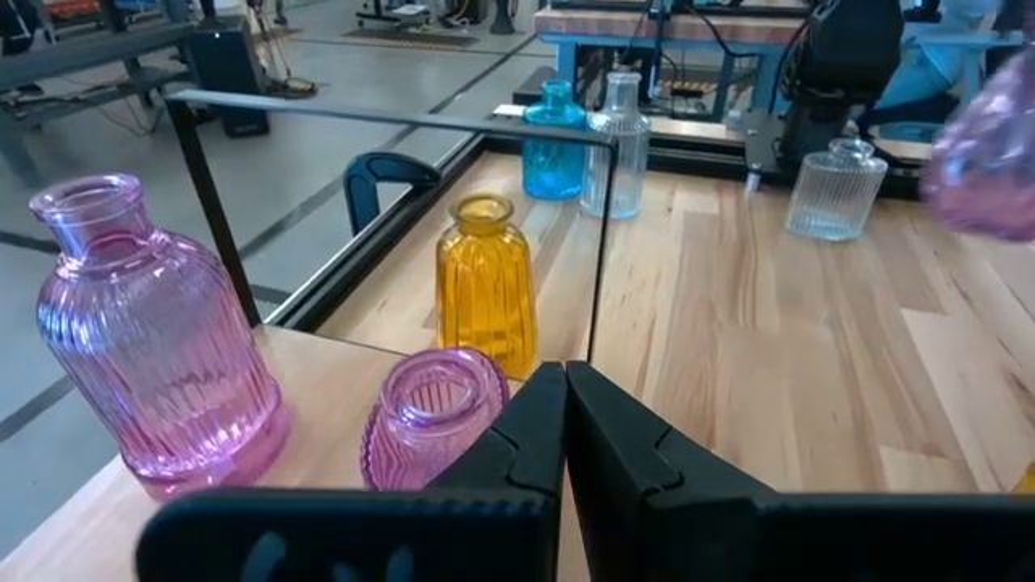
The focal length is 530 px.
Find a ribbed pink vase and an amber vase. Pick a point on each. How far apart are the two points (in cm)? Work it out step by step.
Ribbed pink vase: at (146, 332), depth ≈ 18.7 cm
Amber vase: at (482, 283), depth ≈ 30.3 cm
Difference in the image plane ≈ 11.5 cm
Depth difference = 30.3 - 18.7 = 11.6 cm
Straight-line distance = √(difference in the image plane² + depth difference²) = √(11.5² + 11.6²) = 16.3 cm
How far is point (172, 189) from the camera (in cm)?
256.6
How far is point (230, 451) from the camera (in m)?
0.219
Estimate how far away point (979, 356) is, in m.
0.352
